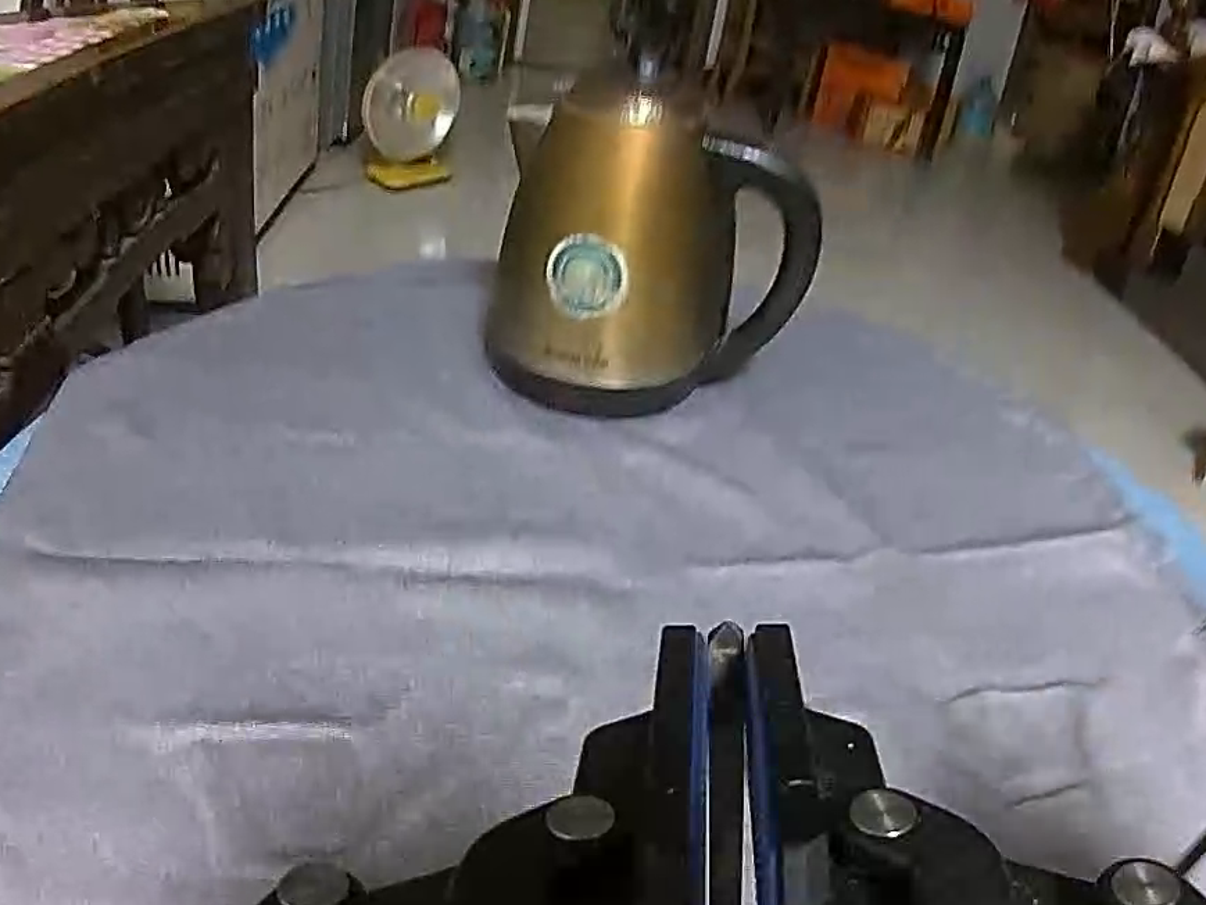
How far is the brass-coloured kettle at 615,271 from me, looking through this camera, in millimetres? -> 512 millimetres
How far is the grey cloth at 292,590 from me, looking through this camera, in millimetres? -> 382 millimetres
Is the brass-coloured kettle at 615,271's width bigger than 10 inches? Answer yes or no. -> no
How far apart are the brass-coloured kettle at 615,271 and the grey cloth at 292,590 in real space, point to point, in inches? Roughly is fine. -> 10 inches
